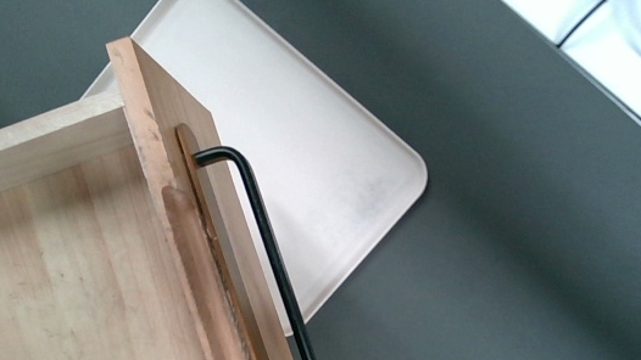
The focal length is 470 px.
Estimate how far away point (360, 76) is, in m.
0.531
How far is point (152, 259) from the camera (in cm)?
34.8
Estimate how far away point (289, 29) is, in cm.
53.8
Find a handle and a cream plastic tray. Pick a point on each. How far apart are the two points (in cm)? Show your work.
Handle: at (208, 157), depth ~ 28.2 cm
Cream plastic tray: at (338, 176), depth ~ 53.7 cm
Gap in the image plane ~ 8.8 cm
Depth gap = 53.7 - 28.2 = 25.5 cm
Straight-line distance = sqrt(gap in the image plane**2 + depth gap**2) = sqrt(8.8**2 + 25.5**2) = 27.0 cm
